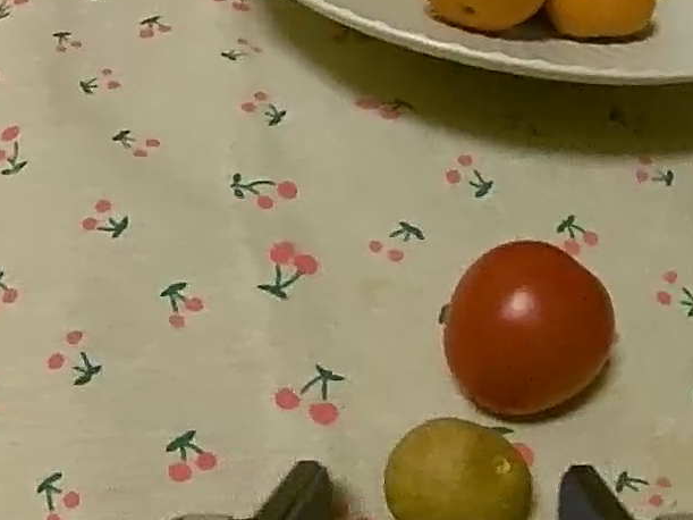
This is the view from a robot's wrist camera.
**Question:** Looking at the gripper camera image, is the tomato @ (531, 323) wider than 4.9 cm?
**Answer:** No.

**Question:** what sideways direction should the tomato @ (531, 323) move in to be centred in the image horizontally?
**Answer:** Left.

